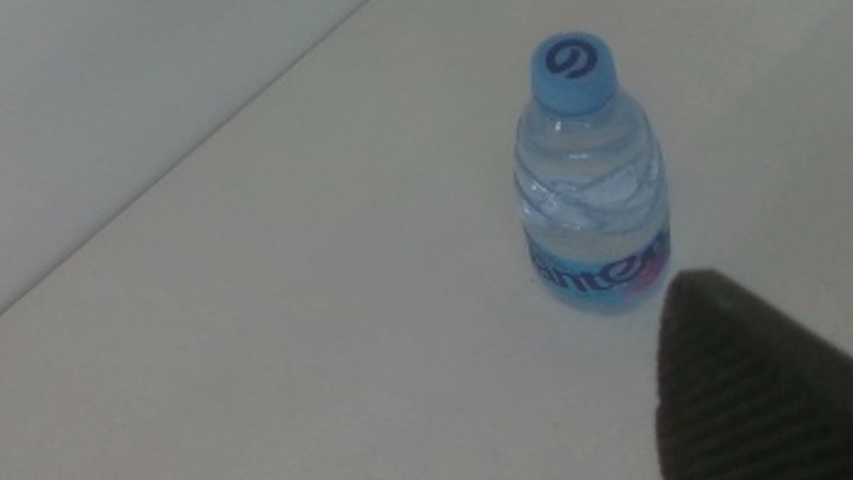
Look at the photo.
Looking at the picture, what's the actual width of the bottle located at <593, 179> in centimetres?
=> 6.1
